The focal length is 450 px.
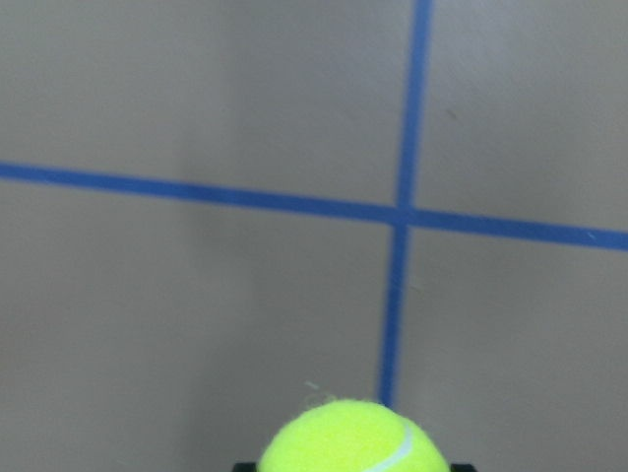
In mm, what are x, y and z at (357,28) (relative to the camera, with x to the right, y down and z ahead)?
(28, -134, 293)

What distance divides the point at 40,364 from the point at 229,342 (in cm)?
14.3

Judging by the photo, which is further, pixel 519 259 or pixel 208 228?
pixel 208 228

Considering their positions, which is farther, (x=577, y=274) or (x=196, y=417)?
(x=196, y=417)

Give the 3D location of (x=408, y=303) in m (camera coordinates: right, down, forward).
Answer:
(0.060, 0.044, 0.291)

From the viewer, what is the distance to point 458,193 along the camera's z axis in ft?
0.940

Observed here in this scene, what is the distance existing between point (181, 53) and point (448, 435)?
307mm

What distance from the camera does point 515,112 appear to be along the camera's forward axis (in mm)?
281

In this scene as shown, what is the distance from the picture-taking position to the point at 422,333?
0.953 feet

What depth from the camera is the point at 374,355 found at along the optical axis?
295 millimetres

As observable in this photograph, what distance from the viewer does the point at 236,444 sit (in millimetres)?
308

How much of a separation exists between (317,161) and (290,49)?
0.248ft

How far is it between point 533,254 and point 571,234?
2.5cm

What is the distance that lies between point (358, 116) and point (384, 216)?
0.219ft

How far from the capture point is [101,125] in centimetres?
31.7

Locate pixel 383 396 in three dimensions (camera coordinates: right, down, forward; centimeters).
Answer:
(4.5, 10.4, 29.4)

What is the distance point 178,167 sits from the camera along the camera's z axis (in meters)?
0.310

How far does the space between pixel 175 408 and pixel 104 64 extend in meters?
0.244

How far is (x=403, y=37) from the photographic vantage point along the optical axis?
0.289 meters

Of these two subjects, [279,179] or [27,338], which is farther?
[27,338]

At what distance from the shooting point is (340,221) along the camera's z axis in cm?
29.6
